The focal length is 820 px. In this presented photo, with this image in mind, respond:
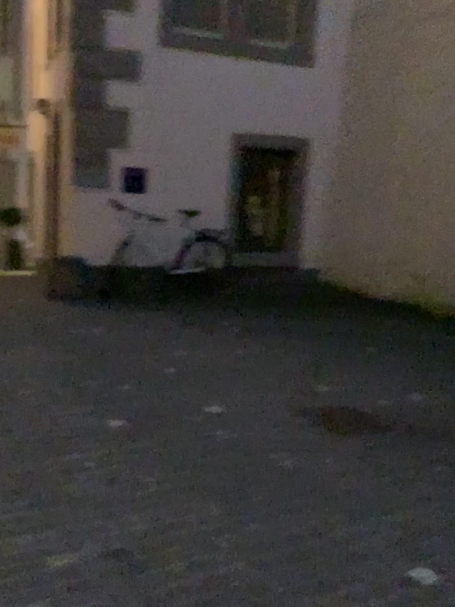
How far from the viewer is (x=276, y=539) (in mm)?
3014

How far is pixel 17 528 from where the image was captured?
307 centimetres

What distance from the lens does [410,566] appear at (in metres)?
2.80

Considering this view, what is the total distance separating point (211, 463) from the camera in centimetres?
379

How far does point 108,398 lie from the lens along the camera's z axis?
485 cm

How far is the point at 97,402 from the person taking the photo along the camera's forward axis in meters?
4.76

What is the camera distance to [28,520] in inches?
124

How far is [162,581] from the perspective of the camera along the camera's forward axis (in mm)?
2712

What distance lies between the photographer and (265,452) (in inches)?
155
